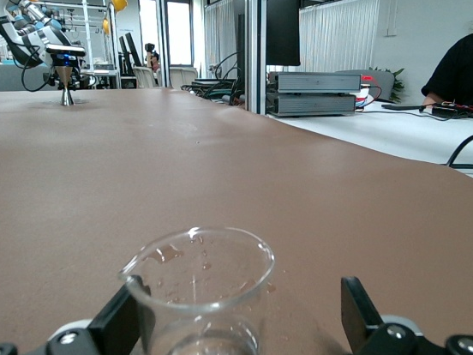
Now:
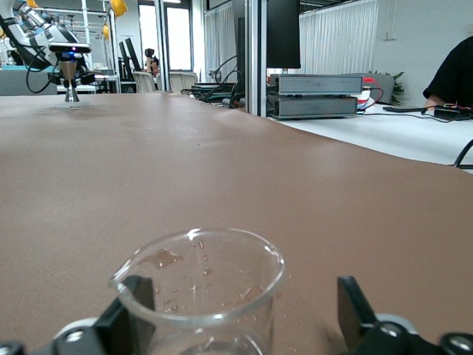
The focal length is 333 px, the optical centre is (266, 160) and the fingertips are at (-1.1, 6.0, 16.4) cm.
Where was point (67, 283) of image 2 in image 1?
[75, 276]
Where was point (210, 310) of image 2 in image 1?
[208, 300]
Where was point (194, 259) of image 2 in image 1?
[194, 254]
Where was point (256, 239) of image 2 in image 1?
[250, 237]
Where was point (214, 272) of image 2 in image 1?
[213, 266]
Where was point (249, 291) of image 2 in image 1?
[245, 284]
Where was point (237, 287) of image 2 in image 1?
[234, 281]
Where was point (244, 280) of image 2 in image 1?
[239, 274]
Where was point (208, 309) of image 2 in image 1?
[207, 299]
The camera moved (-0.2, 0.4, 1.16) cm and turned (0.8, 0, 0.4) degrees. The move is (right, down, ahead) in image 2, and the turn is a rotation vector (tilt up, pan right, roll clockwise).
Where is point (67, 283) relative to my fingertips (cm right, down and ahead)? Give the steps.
In image 1: (75, 276)
Lens distortion: small
Without the rotation = (75, 276) rotated by (-0.8, 0, -0.4) degrees = (75, 283)
Shift in x = 75 - 67 = 8 px, too small to triangulate
Depth by eye ≈ 19.1 cm
Right of the camera ≈ -11.6 cm
Down from the camera ≈ 7.1 cm
From the fingertips = (right, down, depth) - fingertips = (-11.6, 7.1, 19.1) - (-1.1, 6.0, 16.4) = (-10.5, 1.1, 2.7) cm
Between the fingers? no
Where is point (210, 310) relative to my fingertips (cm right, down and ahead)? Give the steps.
In image 1: (208, 300)
Lens distortion: small
Without the rotation = (208, 300) rotated by (-0.8, 0, -0.4) degrees = (209, 306)
Shift in y = 306 - 310 = -4 px, too small to triangulate
Depth by eye ≈ 15.9 cm
Right of the camera = (x - centre x) × depth / focal length = (210 - 266) × 15.9 / 333 = -2.7 cm
Down from the camera = (y - centre y) × depth / focal length = (310 - 160) × 15.9 / 333 = 7.2 cm
From the fingertips = (right, down, depth) - fingertips = (-2.7, 7.2, 15.9) - (-1.1, 6.0, 16.4) = (-1.6, 1.2, -0.5) cm
Between the fingers? maybe
